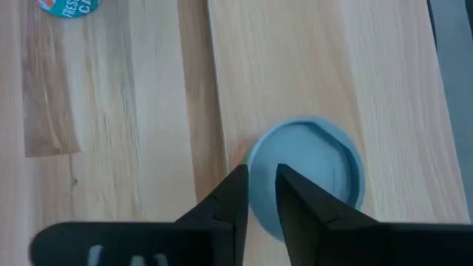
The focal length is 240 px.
if the hand moves 3 inches straight ahead, does it still fall short of the blue-topped can at (69,11)
Return a boolean.
true
How far must the end effector travel sideways and vertically to aim directly at the blue-topped can at (69,11)? In inches, please.
6.0 to the left and 3.2 up
